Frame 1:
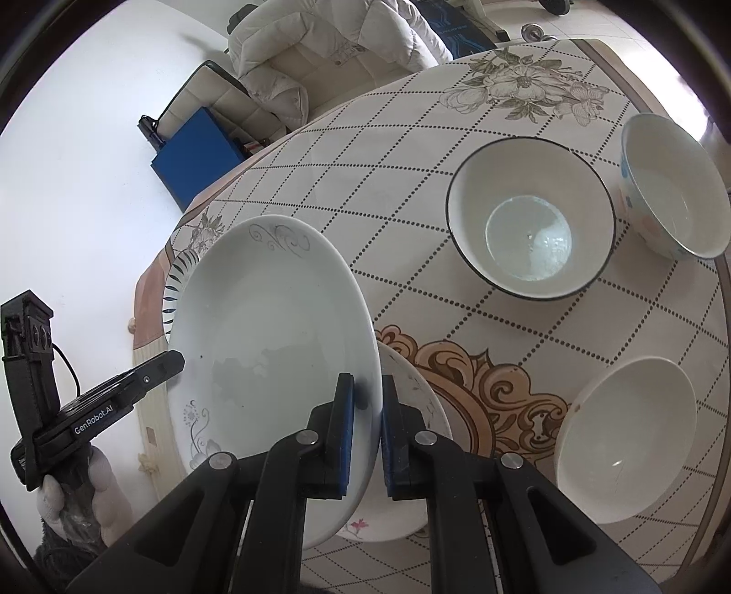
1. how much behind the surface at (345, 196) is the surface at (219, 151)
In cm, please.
47.3 centimeters
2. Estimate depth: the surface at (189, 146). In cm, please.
72.9 centimeters
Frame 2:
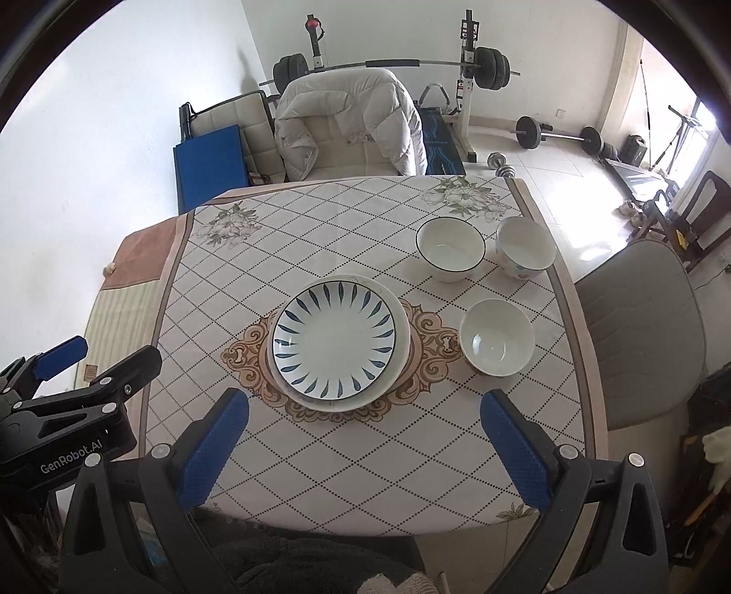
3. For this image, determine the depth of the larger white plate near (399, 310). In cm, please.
39.2 centimeters
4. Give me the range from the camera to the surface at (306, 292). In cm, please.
43.1 centimeters
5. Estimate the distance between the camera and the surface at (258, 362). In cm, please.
43.7 centimeters
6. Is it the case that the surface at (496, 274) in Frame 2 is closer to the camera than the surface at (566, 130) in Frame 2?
Yes
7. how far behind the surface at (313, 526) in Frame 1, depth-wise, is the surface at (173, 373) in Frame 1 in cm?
6.9 centimeters
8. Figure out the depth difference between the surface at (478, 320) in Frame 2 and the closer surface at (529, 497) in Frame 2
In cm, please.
32.8 centimeters
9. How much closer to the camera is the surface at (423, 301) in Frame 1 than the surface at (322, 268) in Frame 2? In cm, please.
26.9 centimeters
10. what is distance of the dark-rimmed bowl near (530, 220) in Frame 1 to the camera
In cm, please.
19.1 centimeters
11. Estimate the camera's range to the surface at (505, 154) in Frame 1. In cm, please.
15.6 centimeters
